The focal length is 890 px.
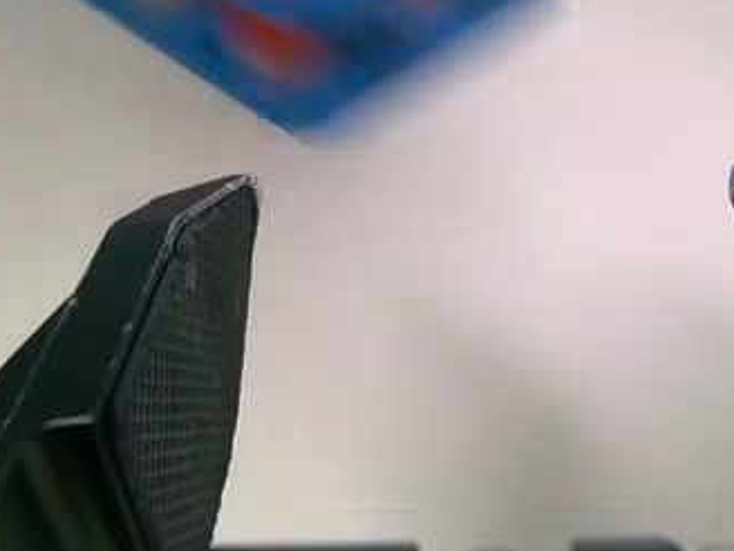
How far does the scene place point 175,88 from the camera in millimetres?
292

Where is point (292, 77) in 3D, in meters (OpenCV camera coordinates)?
(-0.023, -0.062, 0.273)

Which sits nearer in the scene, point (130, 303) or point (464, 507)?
point (130, 303)

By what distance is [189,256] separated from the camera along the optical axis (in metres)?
0.08

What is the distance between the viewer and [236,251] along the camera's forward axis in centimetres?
9.5

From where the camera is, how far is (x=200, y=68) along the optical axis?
11.37 inches

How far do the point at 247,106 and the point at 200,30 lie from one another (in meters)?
0.03

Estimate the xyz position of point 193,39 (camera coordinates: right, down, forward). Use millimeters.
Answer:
(-58, -79, 294)

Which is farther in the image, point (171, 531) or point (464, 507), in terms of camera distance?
point (464, 507)

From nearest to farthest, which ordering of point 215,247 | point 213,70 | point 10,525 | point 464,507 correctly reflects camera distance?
point 10,525
point 215,247
point 464,507
point 213,70

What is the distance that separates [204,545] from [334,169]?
18.9 centimetres

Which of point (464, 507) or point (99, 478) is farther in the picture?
point (464, 507)

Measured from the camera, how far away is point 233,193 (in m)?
0.10

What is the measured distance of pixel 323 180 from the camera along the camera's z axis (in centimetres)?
25.7

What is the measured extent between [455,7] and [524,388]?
0.16m

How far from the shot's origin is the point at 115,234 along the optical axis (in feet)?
0.26

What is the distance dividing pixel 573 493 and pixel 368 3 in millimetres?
166

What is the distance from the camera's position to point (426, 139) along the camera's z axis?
0.27 meters

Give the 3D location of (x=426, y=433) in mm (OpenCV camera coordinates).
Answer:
(13, 34, 194)

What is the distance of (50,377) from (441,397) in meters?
0.14

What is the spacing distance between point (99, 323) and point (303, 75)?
21.6 centimetres

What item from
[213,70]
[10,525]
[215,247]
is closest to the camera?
[10,525]

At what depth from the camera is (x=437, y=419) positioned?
0.20m
